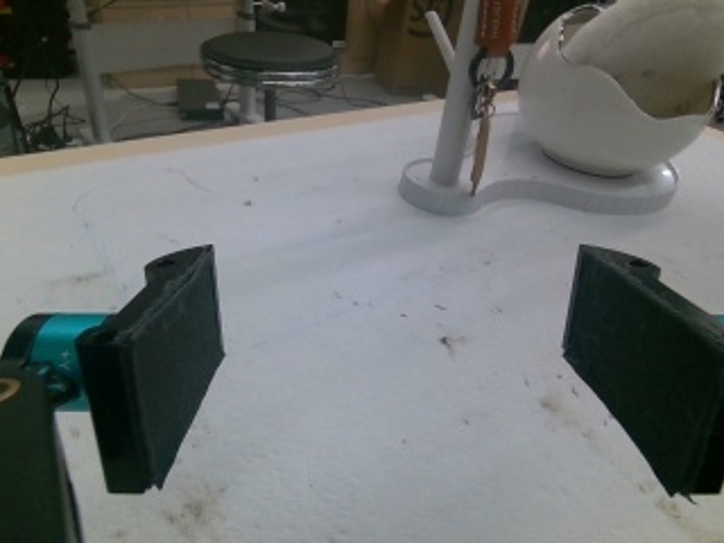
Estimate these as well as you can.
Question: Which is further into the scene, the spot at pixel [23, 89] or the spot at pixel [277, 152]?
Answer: spot at pixel [23, 89]

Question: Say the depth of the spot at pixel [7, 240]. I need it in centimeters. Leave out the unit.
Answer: 25.1

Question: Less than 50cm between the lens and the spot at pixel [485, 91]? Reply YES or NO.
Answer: YES.

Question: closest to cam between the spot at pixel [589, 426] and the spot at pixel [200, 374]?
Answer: spot at pixel [200, 374]

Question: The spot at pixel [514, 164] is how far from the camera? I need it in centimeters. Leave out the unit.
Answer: 37.4

